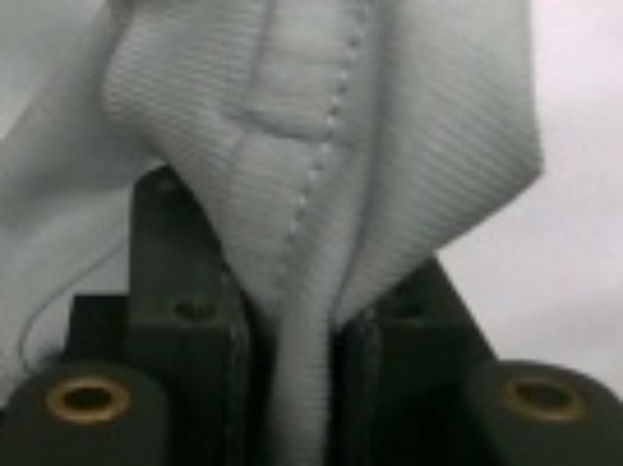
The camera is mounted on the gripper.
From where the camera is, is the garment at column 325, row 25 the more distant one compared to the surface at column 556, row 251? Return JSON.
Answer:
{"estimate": false}
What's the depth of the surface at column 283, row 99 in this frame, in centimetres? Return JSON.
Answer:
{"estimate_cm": 8.5}
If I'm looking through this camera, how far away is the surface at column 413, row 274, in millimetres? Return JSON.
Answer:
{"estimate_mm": 92}
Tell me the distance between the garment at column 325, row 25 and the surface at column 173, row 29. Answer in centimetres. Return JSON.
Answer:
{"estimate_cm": 1.5}
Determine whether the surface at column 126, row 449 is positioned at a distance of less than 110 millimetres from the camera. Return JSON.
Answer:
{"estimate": true}
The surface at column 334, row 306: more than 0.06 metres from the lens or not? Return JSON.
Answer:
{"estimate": true}
